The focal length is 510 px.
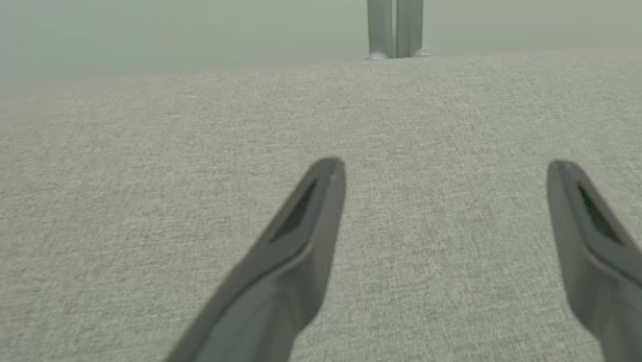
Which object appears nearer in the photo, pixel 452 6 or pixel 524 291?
pixel 524 291

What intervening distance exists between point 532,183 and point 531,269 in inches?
2.31

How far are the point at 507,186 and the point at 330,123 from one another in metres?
0.115

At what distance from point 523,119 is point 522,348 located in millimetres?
164

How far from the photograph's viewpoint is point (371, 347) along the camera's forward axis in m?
0.188

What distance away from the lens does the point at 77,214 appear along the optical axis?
265 millimetres

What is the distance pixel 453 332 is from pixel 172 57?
0.619 metres

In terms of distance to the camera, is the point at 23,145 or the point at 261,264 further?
the point at 23,145

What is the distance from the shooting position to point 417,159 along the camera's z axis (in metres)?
0.271

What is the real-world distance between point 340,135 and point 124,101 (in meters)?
0.158

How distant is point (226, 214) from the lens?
0.252m

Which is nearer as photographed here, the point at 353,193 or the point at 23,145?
the point at 353,193

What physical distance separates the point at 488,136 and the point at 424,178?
57mm

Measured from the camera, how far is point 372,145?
0.942ft

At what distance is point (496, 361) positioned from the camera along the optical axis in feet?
0.576

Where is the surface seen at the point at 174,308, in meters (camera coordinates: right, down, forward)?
(-0.055, 0.048, 0.213)

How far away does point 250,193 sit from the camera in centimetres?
26.1

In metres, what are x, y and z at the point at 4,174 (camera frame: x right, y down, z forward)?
(-0.163, -0.004, 0.301)

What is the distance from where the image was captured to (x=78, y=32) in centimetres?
68.8

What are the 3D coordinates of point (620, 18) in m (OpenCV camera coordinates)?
(0.455, -0.250, 0.694)

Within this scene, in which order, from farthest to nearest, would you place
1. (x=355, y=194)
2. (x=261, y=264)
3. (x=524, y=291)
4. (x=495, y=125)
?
(x=495, y=125) > (x=355, y=194) > (x=524, y=291) > (x=261, y=264)

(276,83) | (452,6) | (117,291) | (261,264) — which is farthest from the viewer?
(452,6)

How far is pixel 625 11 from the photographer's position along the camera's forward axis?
69.0 centimetres
